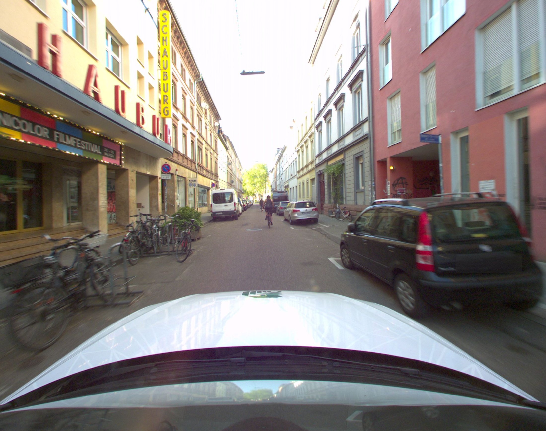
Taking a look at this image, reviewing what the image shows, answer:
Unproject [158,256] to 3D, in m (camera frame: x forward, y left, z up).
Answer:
(7.04, 3.43, -1.19)

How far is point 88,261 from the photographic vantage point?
3.58 meters

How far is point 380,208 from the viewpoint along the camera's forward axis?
415cm

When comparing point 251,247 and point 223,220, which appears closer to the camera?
point 251,247

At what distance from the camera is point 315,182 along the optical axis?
2359 centimetres

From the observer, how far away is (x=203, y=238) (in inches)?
387

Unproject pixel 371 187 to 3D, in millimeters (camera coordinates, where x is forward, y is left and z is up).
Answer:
(12342, -4890, 1432)

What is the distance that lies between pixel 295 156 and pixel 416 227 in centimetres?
3425

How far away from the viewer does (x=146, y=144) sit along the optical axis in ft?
34.7

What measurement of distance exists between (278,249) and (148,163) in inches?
376

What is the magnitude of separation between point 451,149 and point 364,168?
577 centimetres

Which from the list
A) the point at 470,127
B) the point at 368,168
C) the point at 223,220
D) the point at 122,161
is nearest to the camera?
the point at 470,127

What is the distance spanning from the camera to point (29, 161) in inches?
310

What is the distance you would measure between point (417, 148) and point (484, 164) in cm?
304

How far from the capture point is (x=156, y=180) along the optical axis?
552 inches

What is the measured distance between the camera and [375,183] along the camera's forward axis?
39.4ft

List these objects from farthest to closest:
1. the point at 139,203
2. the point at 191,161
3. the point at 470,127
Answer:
the point at 191,161, the point at 139,203, the point at 470,127

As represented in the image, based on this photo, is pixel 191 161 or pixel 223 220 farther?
pixel 191 161

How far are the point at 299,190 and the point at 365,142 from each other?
20932mm

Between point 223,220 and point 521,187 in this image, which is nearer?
point 521,187

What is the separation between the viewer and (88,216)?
8.69 metres

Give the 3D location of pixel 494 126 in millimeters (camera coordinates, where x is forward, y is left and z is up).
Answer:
(6027, -5315, 2131)

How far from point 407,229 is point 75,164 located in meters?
12.2
